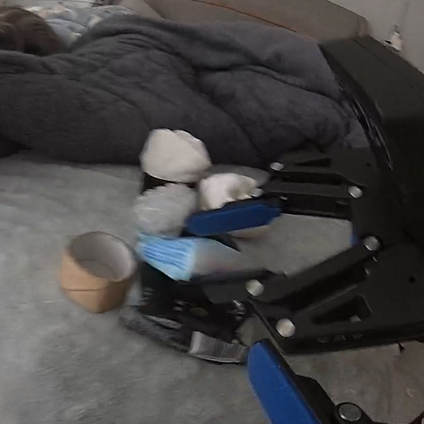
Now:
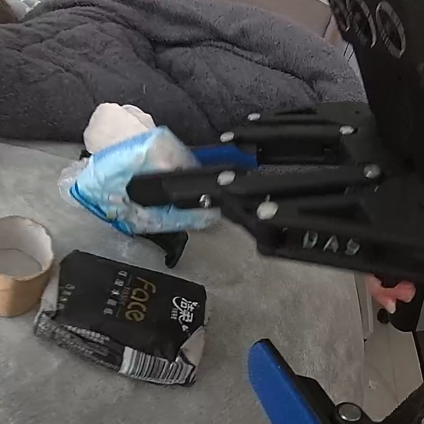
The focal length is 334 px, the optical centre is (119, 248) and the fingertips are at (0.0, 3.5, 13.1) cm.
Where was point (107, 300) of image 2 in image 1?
[175, 300]
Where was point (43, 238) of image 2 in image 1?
[122, 249]
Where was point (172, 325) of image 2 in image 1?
[228, 317]
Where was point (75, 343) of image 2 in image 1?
[156, 330]
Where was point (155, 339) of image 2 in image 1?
[214, 330]
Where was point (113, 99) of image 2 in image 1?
[165, 125]
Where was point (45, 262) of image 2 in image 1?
[124, 269]
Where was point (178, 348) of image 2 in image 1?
[233, 333]
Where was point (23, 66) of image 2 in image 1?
[83, 96]
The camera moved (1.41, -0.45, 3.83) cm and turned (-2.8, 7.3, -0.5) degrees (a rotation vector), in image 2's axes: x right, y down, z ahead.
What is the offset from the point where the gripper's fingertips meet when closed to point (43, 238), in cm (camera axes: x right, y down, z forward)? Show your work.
Match in image 1: (122, 249)
Lens distortion: small
Without the rotation = (122, 249) rotated by (2.8, -7.3, 0.5) degrees = (79, 232)
Disparity in x = 79 - 43 = 36 px
Pixels from centre = 79 - 119 = -40 px
Depth = (focal length * move right - pixels from centre * move ahead) / disparity = (334 * 1.41 - (-40) * 3.83) / 36 = (470.94 - (-153.2)) / 36 = 624.14 / 36 = 17.3 cm
Right of the camera = (x - centre x) * depth / focal length = (43 - 119) * 17.3 / 334 = -3.9 cm
Down from the camera = (y - centre y) * depth / focal length = (238 - 248) * 17.3 / 334 = -0.5 cm
Offset = (right, down, depth) - fingertips = (-3.9, -0.5, 17.3) - (0.0, 3.5, 13.1) = (-3.9, -4.0, 4.2) cm
Between the fingers? no
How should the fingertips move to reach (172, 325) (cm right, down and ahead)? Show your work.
Match in image 1: (228, 317)
Lens distortion: too large to triangulate
Depth: about 13.8 cm
Right of the camera = (x - centre x) * depth / focal length = (172 - 119) * 13.8 / 334 = 2.2 cm
Down from the camera = (y - centre y) * depth / focal length = (325 - 248) * 13.8 / 334 = 3.2 cm
Offset = (right, down, depth) - fingertips = (2.2, 3.2, 13.8) - (0.0, 3.5, 13.1) = (2.2, -0.3, 0.7) cm
Between the fingers? maybe
